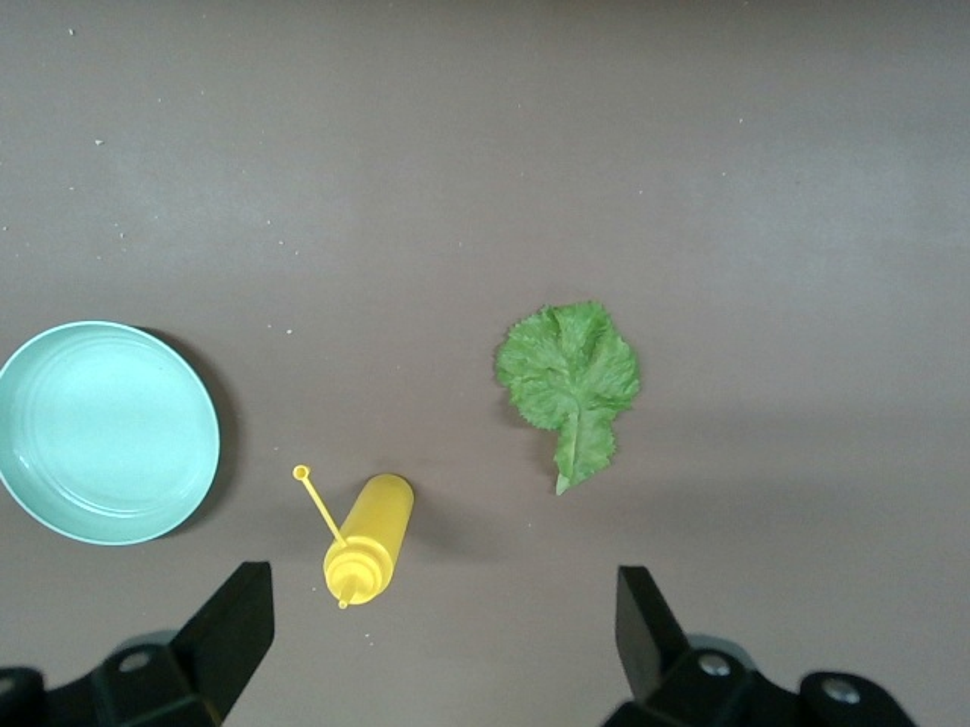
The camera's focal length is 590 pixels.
**Question:** In a copy of this image mirrored left-to-right, is the yellow squeeze bottle located at x=361, y=556 to the left or right of the lettuce leaf?
**Answer:** Right

**Question:** Which side of the lettuce leaf, right or left from the camera's view, is farther from the yellow squeeze bottle located at x=361, y=556 for a hand to reach in?
**Answer:** Right

